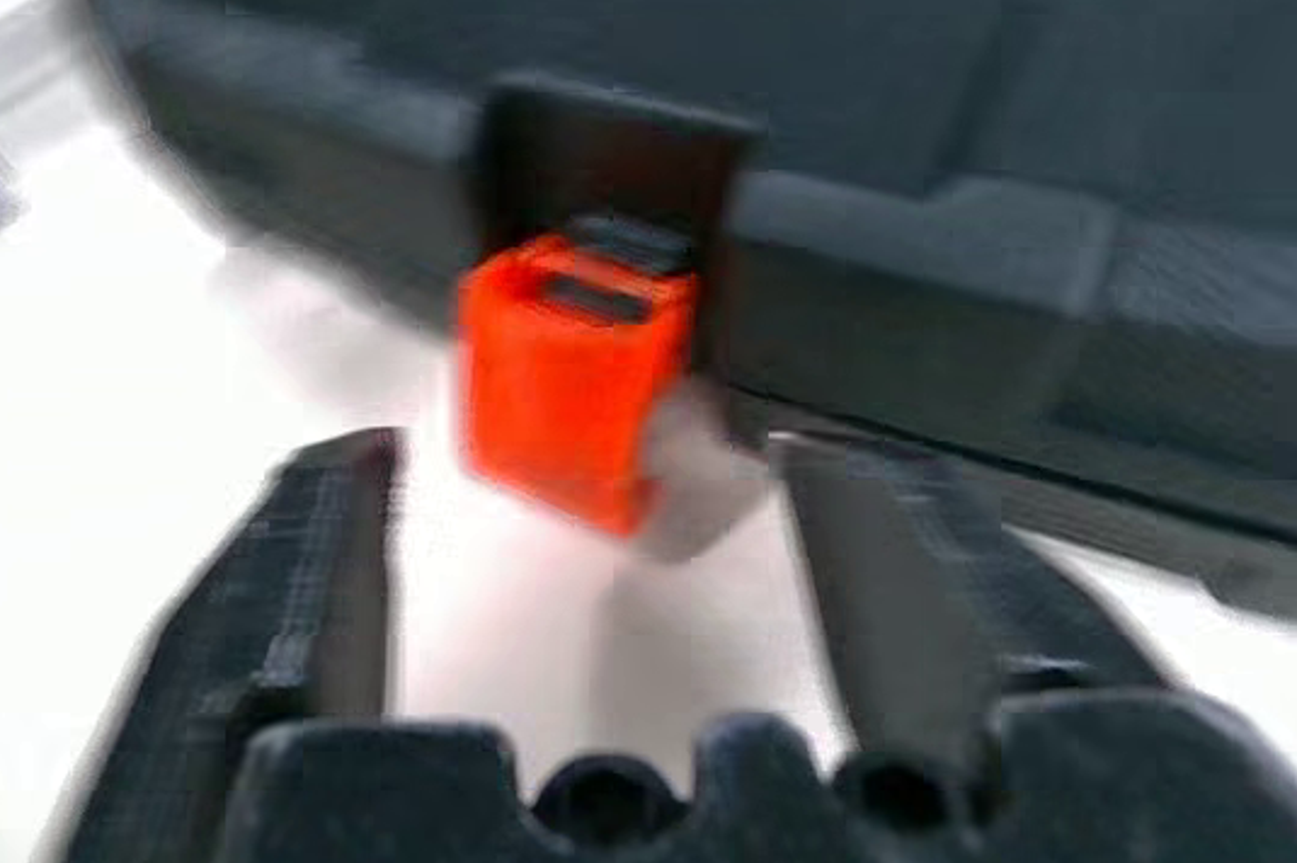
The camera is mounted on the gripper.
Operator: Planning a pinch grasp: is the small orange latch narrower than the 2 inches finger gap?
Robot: yep
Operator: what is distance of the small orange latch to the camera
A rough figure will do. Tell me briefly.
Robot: About 5 inches.
